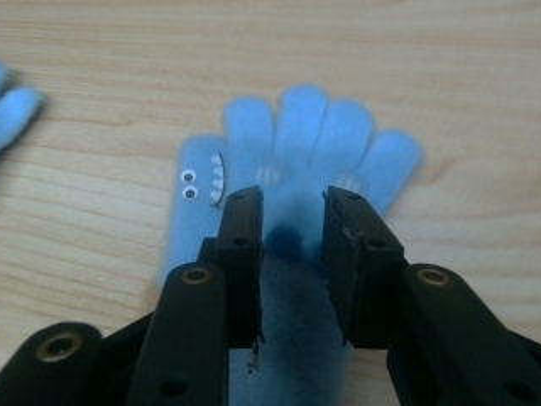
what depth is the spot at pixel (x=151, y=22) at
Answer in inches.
7.2
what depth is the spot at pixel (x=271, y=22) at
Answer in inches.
7.1
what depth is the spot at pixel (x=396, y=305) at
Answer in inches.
3.0
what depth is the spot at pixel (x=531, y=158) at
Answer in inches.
5.8
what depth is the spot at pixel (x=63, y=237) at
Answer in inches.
5.4
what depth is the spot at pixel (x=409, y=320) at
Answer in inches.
2.6
